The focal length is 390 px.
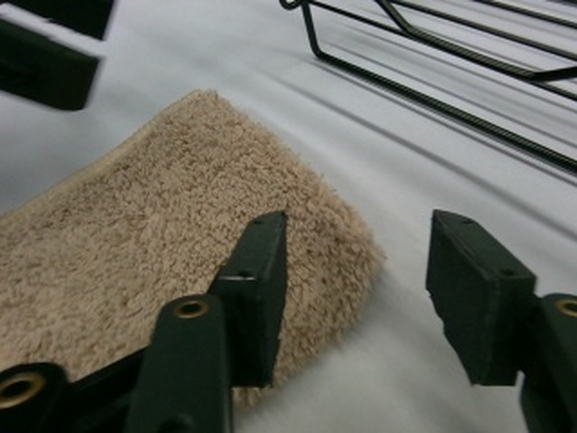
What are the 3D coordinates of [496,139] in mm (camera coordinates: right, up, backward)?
(90, 33, -161)

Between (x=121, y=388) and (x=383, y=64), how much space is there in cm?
19.2

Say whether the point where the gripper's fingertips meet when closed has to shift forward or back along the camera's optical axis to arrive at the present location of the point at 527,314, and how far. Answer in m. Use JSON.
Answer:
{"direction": "back", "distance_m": 0.044}

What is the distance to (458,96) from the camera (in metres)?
0.179

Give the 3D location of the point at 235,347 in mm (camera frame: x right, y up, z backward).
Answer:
(-10, -24, -73)

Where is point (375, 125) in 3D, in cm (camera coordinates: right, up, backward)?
(4.1, 4.3, -18.1)

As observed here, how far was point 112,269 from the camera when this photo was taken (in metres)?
0.157

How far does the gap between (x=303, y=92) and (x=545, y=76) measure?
0.119 m

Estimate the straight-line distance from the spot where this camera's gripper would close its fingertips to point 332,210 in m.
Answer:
0.029

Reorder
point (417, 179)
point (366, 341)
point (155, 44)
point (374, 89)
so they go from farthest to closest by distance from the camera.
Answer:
1. point (155, 44)
2. point (374, 89)
3. point (417, 179)
4. point (366, 341)

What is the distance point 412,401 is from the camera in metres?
0.116

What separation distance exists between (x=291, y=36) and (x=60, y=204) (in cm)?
15.4

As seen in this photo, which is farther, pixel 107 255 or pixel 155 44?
pixel 155 44

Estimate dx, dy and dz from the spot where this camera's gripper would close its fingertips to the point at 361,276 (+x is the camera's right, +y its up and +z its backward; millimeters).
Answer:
(6, -13, -25)

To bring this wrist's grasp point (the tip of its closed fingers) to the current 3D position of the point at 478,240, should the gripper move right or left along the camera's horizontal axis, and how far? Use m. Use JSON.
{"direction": "right", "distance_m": 0.020}

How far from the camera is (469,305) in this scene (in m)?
0.075

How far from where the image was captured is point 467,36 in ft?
0.657

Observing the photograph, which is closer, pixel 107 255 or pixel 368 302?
pixel 368 302

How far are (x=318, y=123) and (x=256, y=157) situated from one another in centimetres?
4.2

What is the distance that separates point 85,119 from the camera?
0.234 m

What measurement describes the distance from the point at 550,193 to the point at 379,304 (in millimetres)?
80

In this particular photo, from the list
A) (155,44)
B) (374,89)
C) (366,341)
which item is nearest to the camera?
(366,341)

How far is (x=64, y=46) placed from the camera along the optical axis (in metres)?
0.139

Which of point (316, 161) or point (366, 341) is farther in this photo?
point (316, 161)

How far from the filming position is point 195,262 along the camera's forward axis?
0.142 metres

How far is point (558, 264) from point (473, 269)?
0.080 meters

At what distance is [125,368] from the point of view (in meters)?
0.067
